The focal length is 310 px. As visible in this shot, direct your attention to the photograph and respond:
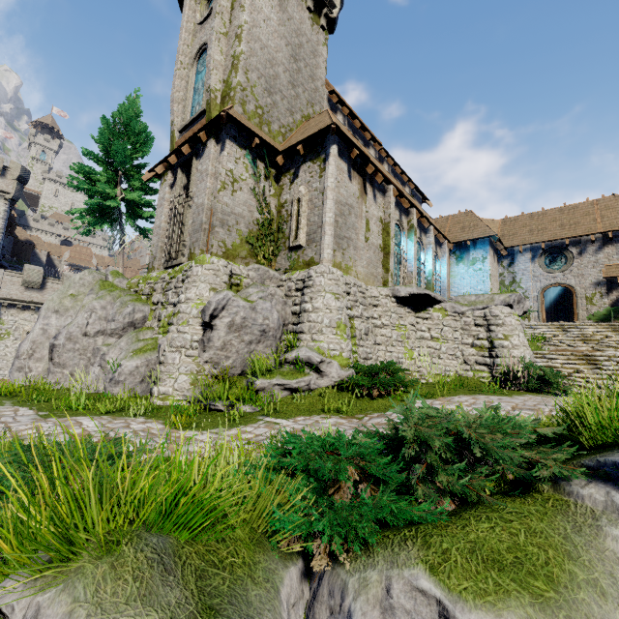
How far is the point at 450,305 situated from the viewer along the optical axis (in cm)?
1449

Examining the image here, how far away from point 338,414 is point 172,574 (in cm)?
577

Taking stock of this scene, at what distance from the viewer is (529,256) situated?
74.7ft

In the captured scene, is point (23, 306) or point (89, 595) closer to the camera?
point (89, 595)

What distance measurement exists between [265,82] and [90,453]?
53.4 feet

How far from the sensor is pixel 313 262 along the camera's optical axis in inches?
488

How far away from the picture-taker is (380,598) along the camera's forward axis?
261cm

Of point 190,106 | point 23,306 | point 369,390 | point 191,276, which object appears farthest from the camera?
point 23,306

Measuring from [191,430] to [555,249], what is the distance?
2623 cm

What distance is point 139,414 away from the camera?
296 inches

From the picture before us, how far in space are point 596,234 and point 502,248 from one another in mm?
5425

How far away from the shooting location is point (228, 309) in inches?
379

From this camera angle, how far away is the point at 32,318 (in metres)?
30.2

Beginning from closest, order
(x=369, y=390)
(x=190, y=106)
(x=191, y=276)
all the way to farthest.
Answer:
(x=369, y=390), (x=191, y=276), (x=190, y=106)

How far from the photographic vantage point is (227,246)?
40.4 feet

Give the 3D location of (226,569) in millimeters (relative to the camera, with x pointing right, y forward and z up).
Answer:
(-646, 2418, -2029)

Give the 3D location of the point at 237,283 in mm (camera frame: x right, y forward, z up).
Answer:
(-2734, 11742, 972)

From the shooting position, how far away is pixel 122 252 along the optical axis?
19219 mm

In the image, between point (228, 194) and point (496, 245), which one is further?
point (496, 245)

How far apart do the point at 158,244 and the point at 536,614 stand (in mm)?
16230

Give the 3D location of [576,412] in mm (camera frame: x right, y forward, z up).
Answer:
(4033, 4668, -1554)

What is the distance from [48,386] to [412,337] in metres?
14.2

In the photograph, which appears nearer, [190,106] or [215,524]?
[215,524]
